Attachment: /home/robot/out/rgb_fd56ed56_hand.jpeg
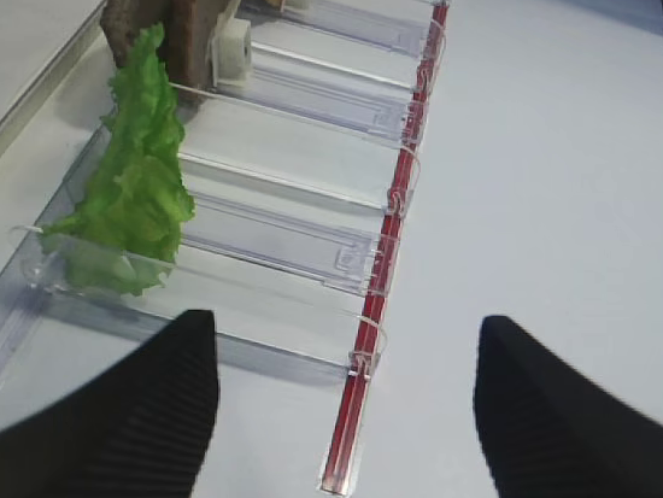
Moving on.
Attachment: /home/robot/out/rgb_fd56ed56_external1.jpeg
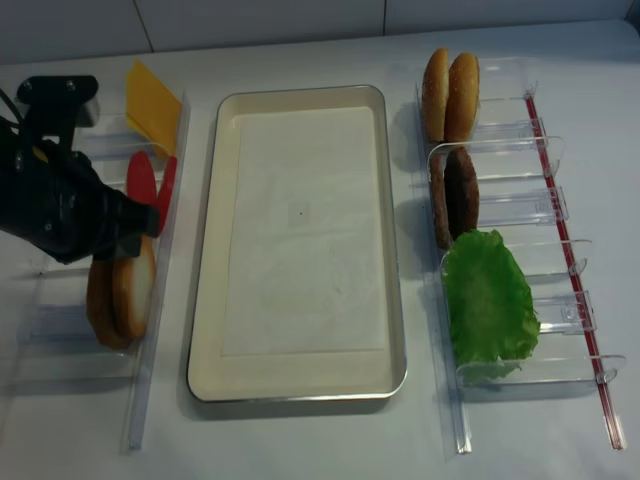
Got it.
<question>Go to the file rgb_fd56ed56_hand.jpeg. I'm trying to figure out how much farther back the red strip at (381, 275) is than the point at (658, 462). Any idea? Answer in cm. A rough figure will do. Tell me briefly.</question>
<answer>It's 26 cm farther away.</answer>
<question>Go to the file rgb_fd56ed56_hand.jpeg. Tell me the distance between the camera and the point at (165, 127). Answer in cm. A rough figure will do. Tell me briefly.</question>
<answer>29 cm, roughly.</answer>
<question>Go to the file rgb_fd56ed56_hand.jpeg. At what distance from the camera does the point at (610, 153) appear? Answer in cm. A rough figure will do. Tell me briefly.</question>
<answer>It's 41 cm away.</answer>
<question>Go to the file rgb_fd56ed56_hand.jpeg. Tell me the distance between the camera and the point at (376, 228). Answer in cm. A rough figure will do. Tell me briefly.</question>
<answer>Roughly 35 cm from the viewpoint.</answer>
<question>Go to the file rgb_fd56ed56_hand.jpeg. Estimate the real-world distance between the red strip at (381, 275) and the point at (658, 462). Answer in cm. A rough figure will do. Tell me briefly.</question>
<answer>The distance is about 26 cm.</answer>
